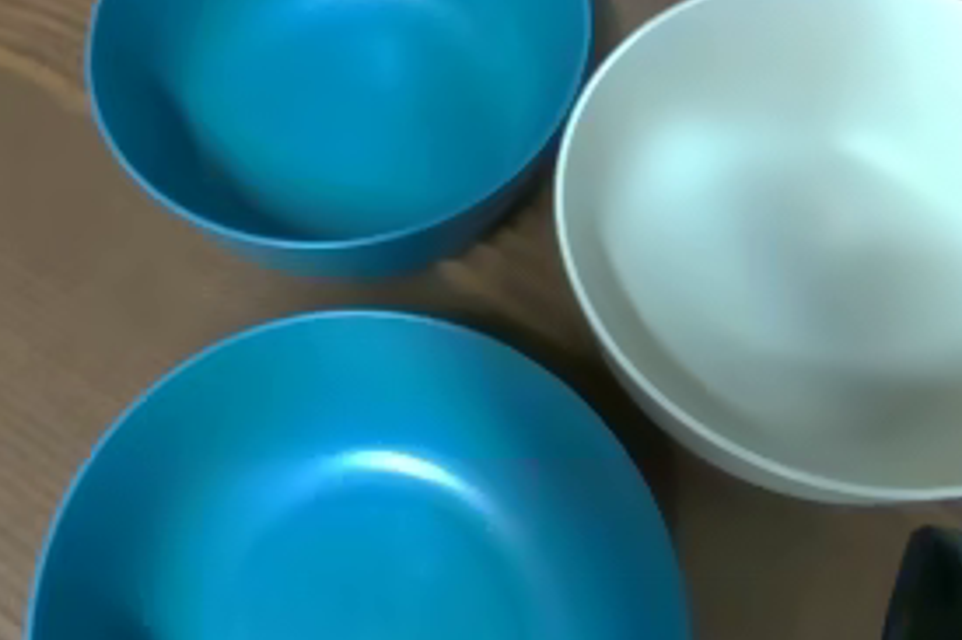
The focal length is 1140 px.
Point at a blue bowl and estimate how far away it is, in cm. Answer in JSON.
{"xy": [358, 613], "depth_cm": 34.1}
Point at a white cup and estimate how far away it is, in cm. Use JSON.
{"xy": [869, 215], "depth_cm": 38.9}
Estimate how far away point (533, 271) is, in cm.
39.5
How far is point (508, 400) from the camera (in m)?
0.324
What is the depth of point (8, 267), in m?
0.422
